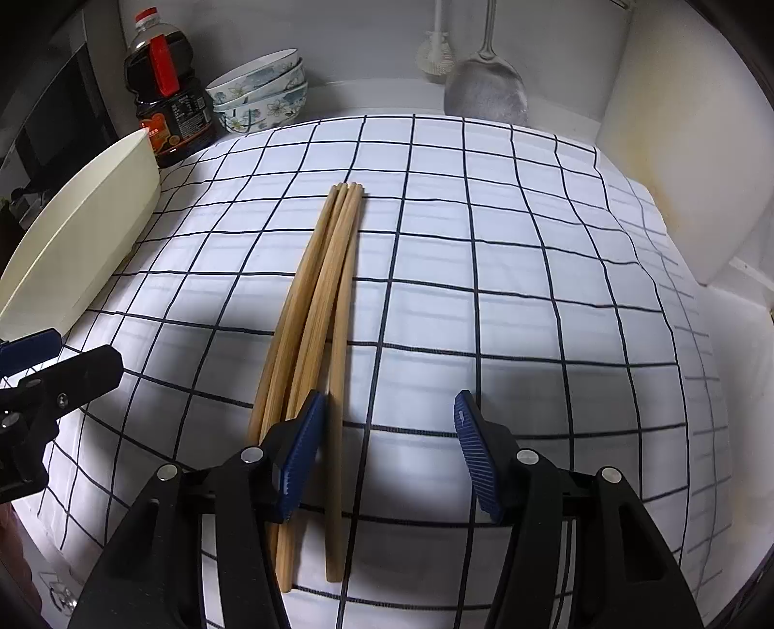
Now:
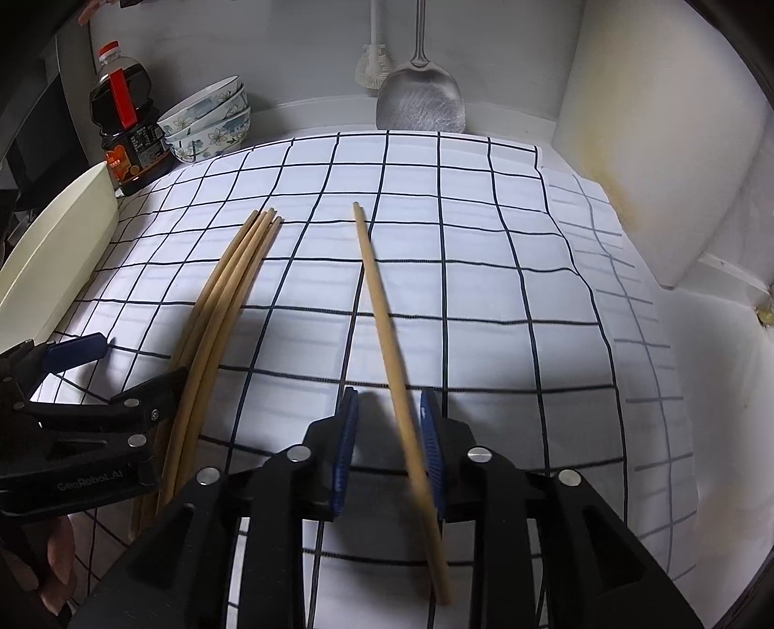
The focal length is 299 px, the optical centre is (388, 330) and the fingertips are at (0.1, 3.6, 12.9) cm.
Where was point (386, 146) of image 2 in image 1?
[463, 133]
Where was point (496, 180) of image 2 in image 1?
[565, 176]
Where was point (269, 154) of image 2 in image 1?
[341, 128]
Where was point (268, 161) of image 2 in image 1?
[341, 136]
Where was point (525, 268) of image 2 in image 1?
[604, 259]
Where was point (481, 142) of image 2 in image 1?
[549, 139]
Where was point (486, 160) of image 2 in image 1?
[554, 156]
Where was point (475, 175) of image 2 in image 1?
[547, 169]
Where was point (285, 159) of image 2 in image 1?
[360, 135]
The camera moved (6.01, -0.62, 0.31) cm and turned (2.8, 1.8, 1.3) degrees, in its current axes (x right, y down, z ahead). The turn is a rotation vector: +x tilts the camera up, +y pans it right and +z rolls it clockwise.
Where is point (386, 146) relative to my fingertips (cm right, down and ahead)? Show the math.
In image 1: (463, 133)
Lens distortion: too large to triangulate
Depth by eye ≈ 23.5 cm
Right of the camera ≈ -0.2 cm
Down from the camera ≈ -16.7 cm
From the fingertips = (right, down, depth) − fingertips = (-0.2, -16.7, 23.5) − (0.1, 3.6, 12.9) = (-0.3, -20.3, 10.6) cm
Between the fingers? no
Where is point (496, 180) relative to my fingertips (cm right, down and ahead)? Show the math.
In image 1: (565, 176)
Lens distortion: too large to triangulate
Depth by eye ≈ 22.1 cm
Right of the camera ≈ 9.2 cm
Down from the camera ≈ -12.9 cm
From the fingertips = (right, down, depth) − fingertips = (9.2, -12.9, 22.1) − (0.1, 3.6, 12.9) = (9.1, -16.5, 9.2) cm
Between the fingers? no
